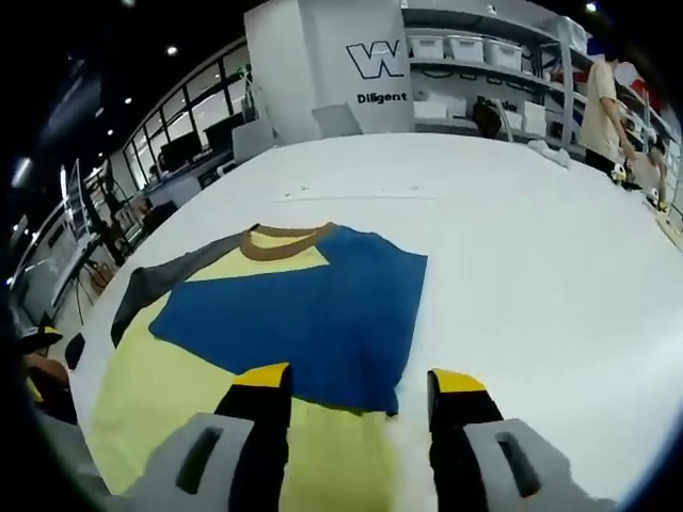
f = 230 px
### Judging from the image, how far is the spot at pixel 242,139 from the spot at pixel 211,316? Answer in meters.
2.240 m.

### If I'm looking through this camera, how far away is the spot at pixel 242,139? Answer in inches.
68.7 in.

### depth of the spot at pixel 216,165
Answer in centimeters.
170.7 cm.

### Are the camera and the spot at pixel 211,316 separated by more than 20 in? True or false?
False.

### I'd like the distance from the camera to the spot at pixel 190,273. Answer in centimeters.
25.9 cm.

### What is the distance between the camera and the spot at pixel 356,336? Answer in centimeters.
15.8 cm.

